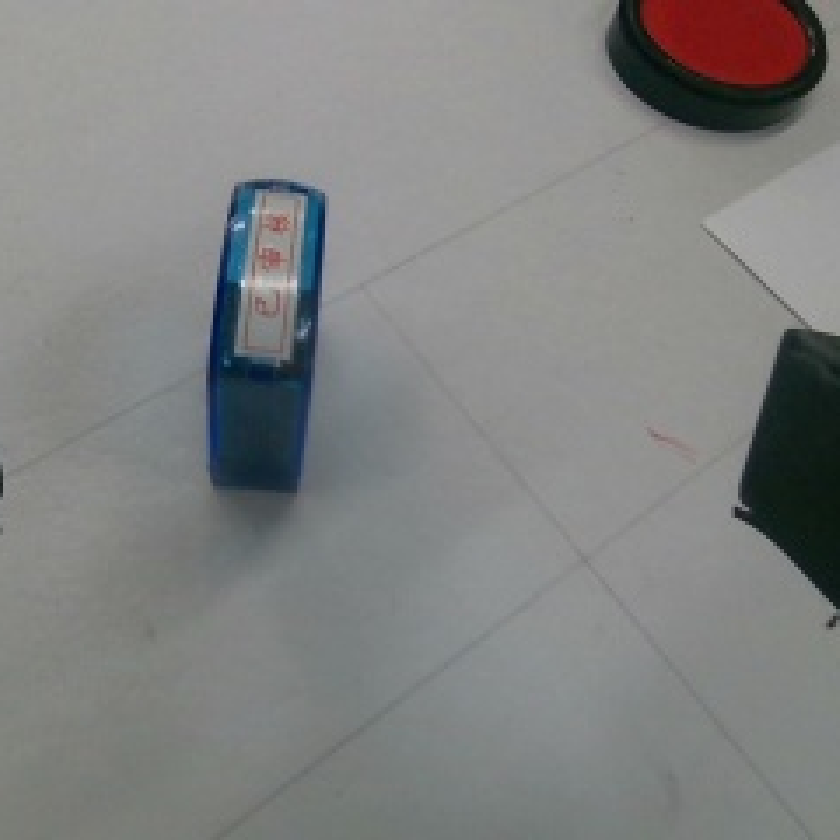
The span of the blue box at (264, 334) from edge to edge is 0.7 inches.
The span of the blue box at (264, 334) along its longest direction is 2.7 inches.
